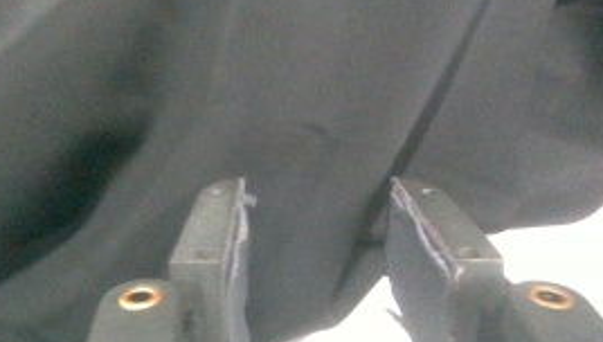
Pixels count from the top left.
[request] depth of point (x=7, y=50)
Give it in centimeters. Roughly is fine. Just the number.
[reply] 13
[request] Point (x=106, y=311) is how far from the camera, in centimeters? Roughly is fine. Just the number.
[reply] 6
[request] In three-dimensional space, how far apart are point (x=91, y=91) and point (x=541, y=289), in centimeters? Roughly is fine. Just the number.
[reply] 9
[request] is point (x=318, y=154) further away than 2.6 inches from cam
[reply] yes
